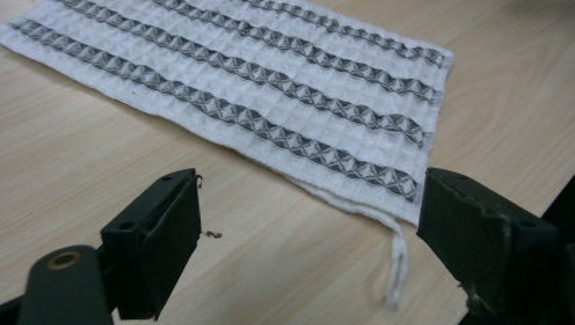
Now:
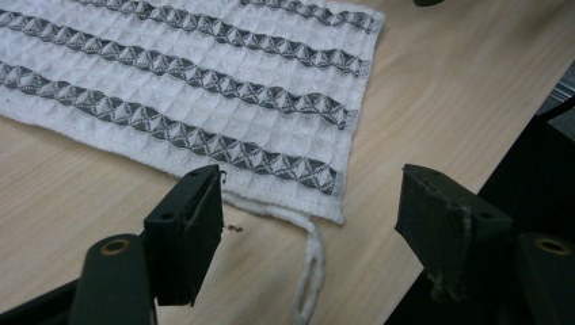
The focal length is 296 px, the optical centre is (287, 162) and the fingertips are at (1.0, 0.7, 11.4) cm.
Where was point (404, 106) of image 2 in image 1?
[472, 134]
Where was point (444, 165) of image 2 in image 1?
[509, 188]
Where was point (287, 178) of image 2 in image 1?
[376, 183]
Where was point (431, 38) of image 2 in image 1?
[493, 78]
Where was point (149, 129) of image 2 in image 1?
[254, 129]
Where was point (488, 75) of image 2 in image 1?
[547, 115]
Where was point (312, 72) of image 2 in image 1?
[392, 96]
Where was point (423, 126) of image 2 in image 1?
[489, 153]
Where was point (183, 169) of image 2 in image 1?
[284, 167]
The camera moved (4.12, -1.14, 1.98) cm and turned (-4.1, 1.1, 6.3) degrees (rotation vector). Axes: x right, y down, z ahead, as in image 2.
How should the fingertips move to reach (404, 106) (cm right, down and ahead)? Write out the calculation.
Same point in image 1: (472, 134)
Lens distortion: small
Corrected for the turn = (472, 134) rotated by (4.1, -1.1, -6.3) degrees = (461, 93)
Disparity in x = 461 − 404 = 57 px
Pixels from centre = 461 − 287 = 174 px
Depth = (focal length × move right − pixels from centre × move ahead) ÷ disparity = (296 × 4.12 − 174 × 1.98) ÷ 57 = (1219.52 − 344.52) ÷ 57 = 875 ÷ 57 = 15.4 cm
Right of the camera = (x − centre x) × depth ÷ focal length = (404 − 287) × 15.4 ÷ 296 = 6.1 cm
Down from the camera = (y − centre y) × depth ÷ focal length = (106 − 162) × 15.4 ÷ 296 = -2.9 cm
From the fingertips = (right, down, depth) − fingertips = (6.1, -2.9, 15.4) − (1.0, 0.7, 11.4) = (5.1, -3.6, 4.0) cm
Between the fingers? no
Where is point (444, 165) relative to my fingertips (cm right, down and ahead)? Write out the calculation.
Same point in image 1: (509, 188)
Lens distortion: small
Corrected for the turn = (509, 188) rotated by (4.1, -1.1, -6.3) degrees = (500, 143)
Disparity in x = 500 − 444 = 56 px
Pixels from centre = 500 − 287 = 213 px
Depth = (focal length × move right − pixels from centre × move ahead) ÷ disparity = (296 × 4.12 − 213 × 1.98) ÷ 56 = (1219.52 − 421.74) ÷ 56 = 797.78 ÷ 56 = 14.2 cm
Right of the camera = (x − centre x) × depth ÷ focal length = (444 − 287) × 14.2 ÷ 296 = 7.5 cm
Down from the camera = (y − centre y) × depth ÷ focal length = (165 − 162) × 14.2 ÷ 296 = 0.1 cm
From the fingertips = (right, down, depth) − fingertips = (7.5, 0.1, 14.2) − (1.0, 0.7, 11.4) = (6.5, -0.6, 2.8) cm
Between the fingers? no
